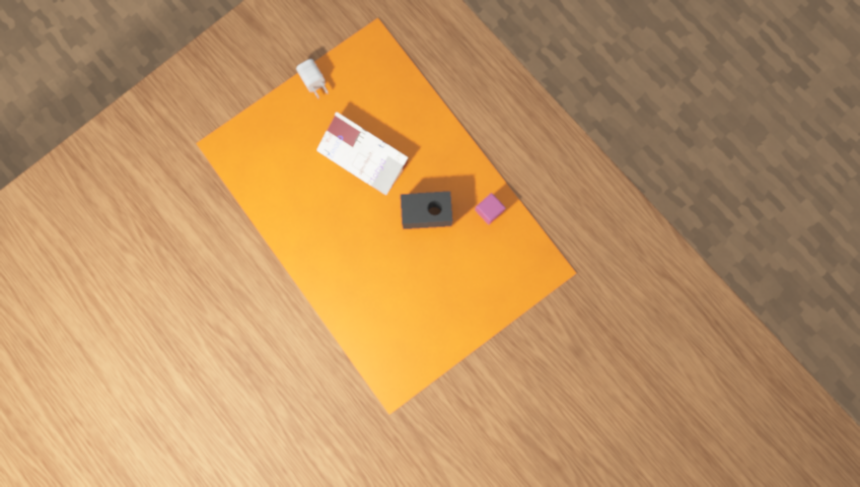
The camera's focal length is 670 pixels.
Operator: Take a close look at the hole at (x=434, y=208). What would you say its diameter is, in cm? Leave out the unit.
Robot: 2
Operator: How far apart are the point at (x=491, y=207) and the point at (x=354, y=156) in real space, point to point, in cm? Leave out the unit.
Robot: 18
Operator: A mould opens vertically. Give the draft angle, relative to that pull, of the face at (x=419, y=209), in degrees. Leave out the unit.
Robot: 90
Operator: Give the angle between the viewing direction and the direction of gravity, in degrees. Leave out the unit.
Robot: 9
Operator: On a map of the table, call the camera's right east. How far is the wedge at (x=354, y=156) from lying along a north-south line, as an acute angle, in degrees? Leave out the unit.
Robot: 57
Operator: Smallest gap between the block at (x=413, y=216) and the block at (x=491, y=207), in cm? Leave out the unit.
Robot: 3
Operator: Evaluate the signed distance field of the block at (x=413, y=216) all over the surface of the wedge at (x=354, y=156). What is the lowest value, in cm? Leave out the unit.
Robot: 2
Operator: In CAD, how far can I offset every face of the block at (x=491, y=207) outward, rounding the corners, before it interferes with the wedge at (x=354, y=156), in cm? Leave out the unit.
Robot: 10
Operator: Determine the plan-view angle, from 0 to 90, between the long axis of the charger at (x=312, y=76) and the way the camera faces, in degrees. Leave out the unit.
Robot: 31
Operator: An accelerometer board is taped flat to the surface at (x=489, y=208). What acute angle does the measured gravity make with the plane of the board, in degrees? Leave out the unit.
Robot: 89
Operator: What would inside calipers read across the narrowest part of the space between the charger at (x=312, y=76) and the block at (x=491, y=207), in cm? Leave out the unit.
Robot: 24
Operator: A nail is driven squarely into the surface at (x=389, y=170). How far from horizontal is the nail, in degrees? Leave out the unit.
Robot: 63
